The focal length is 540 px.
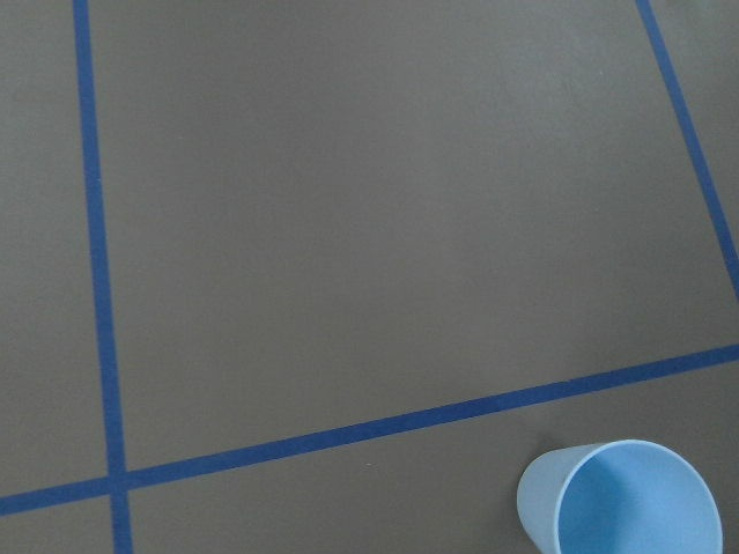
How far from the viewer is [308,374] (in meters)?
0.323

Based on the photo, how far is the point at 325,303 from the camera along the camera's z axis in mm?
333

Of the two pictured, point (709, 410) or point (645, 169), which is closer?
point (709, 410)

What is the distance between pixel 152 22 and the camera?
0.366m

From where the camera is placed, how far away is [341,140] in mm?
357

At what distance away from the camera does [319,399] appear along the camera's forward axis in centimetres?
32.0

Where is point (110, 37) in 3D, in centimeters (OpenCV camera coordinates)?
(-17.5, -16.2, 36.2)

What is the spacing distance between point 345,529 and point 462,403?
99 mm

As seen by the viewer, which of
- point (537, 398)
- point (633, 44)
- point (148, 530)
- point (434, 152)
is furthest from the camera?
point (633, 44)

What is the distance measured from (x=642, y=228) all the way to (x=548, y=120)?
9.6 centimetres

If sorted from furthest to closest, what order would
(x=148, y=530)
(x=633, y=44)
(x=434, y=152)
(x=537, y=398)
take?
(x=633, y=44) > (x=434, y=152) > (x=537, y=398) > (x=148, y=530)

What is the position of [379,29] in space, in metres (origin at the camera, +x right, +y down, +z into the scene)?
(0.007, -0.174, 0.378)

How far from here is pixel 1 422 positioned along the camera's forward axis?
0.305m

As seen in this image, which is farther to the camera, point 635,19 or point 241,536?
point 635,19

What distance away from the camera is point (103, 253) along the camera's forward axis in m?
0.330

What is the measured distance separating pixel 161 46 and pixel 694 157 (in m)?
0.374

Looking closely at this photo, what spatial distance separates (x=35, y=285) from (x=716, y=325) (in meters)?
0.429

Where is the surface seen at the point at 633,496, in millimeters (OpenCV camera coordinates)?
(151, 126, 306)

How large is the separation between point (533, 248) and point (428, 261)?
0.070m

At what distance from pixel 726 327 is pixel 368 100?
0.917 feet

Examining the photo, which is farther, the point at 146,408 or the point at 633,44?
the point at 633,44

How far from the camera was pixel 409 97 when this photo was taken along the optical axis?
0.368 metres

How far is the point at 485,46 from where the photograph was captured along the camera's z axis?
0.381 m
